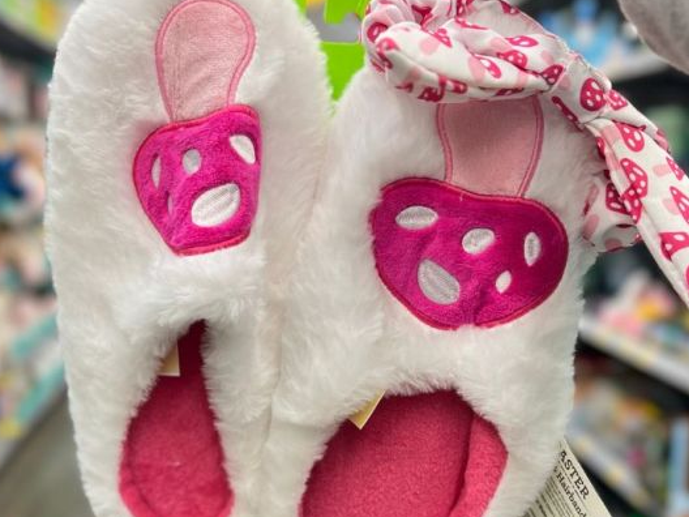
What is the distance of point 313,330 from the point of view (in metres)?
0.45

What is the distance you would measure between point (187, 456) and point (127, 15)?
0.94 feet

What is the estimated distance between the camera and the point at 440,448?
1.53ft

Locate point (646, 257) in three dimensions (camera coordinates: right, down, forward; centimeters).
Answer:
(90, 0, 222)

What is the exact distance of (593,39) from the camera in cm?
212

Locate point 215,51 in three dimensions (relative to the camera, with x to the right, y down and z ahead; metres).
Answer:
(-0.08, -0.12, 0.43)

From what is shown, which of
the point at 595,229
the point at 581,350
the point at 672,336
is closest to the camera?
the point at 595,229

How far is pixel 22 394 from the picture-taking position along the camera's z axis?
284cm

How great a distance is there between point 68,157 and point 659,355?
160 cm

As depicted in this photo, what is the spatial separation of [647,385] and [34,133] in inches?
110

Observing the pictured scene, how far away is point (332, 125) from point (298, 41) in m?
0.06

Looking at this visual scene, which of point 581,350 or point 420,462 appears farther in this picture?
point 581,350

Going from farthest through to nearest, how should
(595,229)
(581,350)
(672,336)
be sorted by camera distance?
(581,350), (672,336), (595,229)

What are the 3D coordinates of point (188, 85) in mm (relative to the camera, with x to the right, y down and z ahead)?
(-93, -103, 435)

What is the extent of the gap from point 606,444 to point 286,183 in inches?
73.2

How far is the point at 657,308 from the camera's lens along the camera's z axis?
6.04 ft

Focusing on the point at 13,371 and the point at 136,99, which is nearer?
the point at 136,99

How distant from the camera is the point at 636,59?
183 centimetres

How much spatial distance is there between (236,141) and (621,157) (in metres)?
0.22

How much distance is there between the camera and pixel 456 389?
0.45m

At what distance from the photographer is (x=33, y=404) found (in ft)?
9.85

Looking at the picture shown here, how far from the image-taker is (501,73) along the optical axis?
0.39 meters
